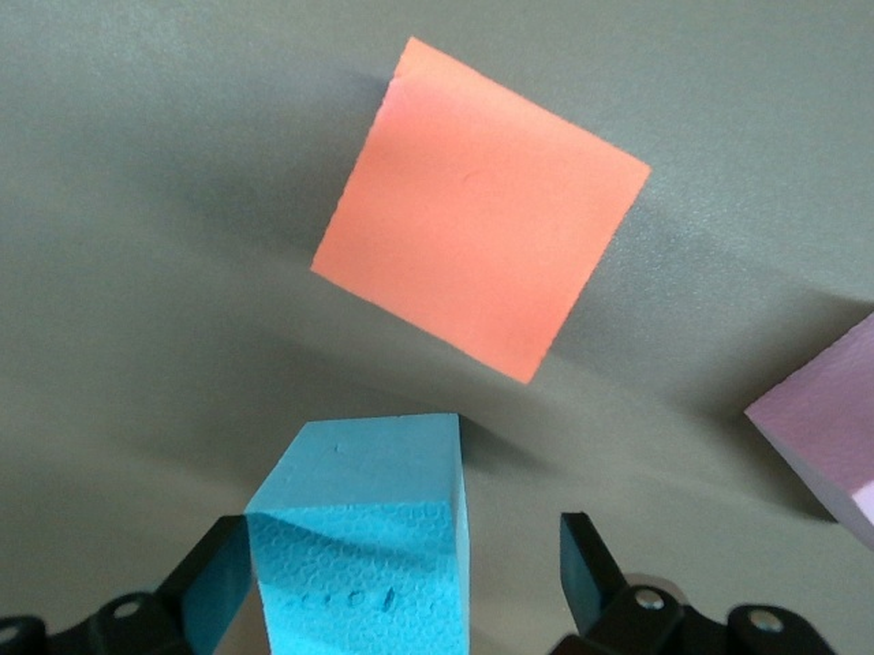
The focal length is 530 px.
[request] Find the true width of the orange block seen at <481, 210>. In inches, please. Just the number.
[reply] 2.4
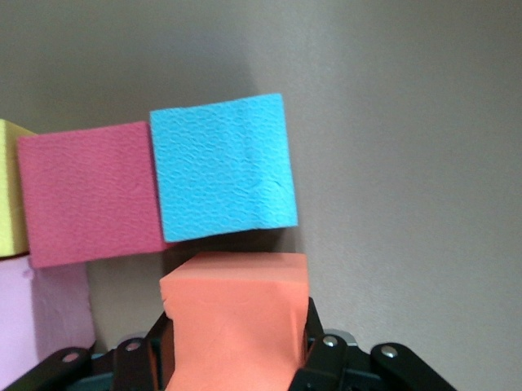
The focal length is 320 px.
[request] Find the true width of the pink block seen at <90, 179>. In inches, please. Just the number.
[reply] 2.4
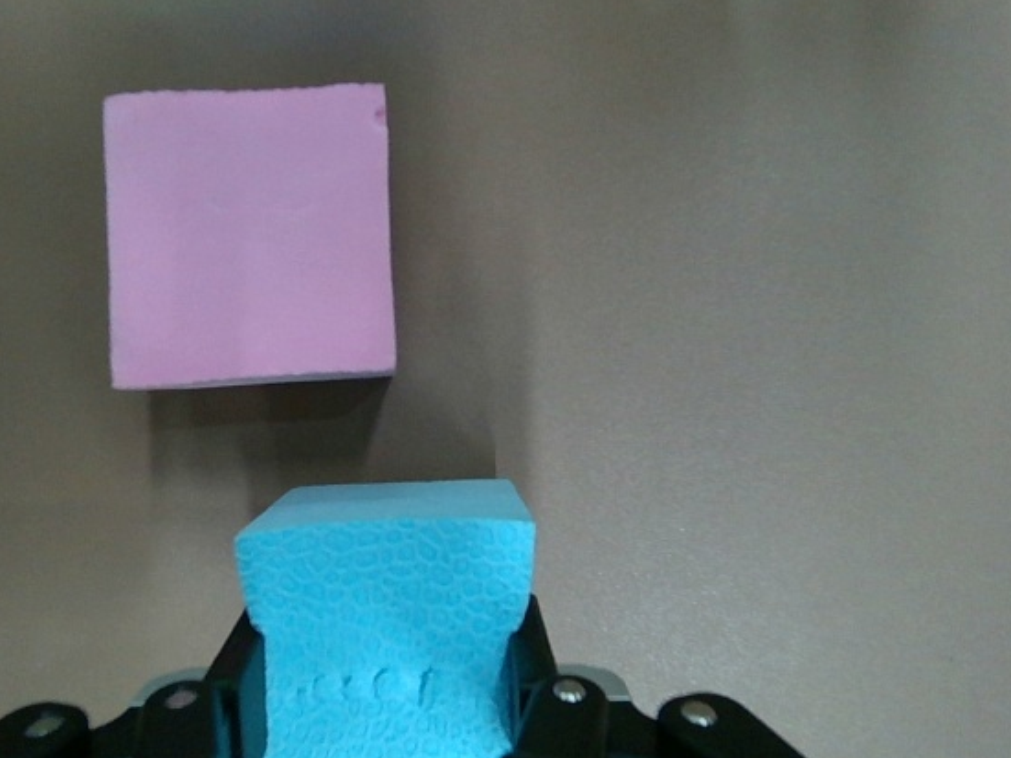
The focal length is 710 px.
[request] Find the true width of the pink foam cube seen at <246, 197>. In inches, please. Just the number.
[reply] 2.4
